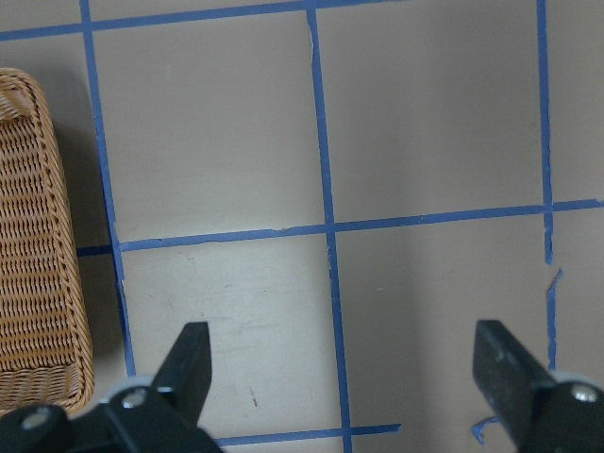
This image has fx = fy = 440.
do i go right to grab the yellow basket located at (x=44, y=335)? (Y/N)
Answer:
N.
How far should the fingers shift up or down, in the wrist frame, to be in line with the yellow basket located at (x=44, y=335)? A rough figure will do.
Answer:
Down: 142 mm.
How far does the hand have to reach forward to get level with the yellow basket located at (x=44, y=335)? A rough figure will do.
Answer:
About 283 mm.
